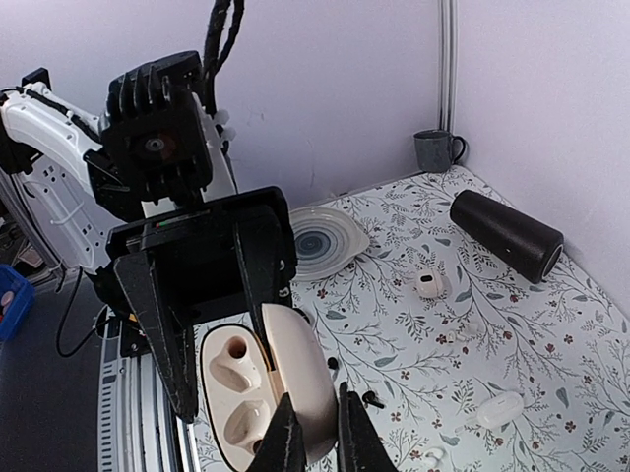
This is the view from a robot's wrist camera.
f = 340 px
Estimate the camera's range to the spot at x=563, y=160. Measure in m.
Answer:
0.473
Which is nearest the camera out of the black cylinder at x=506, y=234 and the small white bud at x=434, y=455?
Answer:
small white bud
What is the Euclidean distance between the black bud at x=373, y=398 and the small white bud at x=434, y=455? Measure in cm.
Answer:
11.2
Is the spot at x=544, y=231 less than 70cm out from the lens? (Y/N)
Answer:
Y
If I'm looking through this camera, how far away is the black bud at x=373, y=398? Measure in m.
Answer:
0.398
